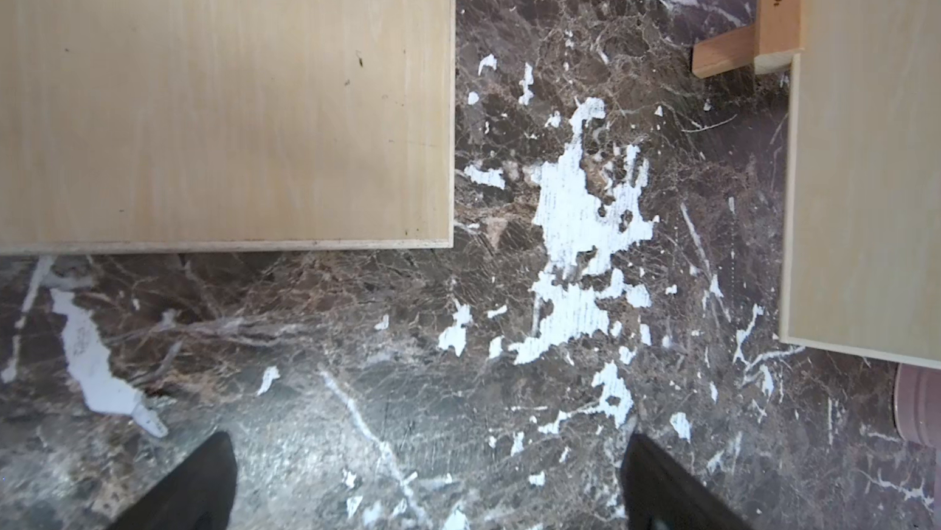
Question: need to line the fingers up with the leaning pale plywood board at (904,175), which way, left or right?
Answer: right

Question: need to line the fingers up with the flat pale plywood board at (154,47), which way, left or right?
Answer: left

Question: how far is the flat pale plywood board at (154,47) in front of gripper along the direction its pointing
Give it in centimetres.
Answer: 7.6 cm

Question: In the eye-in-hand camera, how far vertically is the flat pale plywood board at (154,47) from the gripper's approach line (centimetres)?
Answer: 7.6 cm up

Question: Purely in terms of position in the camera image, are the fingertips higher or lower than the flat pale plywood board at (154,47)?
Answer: lower

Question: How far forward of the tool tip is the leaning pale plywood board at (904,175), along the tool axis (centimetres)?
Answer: 11.7 cm

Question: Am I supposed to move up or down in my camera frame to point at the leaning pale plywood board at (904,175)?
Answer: up

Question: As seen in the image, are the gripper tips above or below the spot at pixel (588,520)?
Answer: above

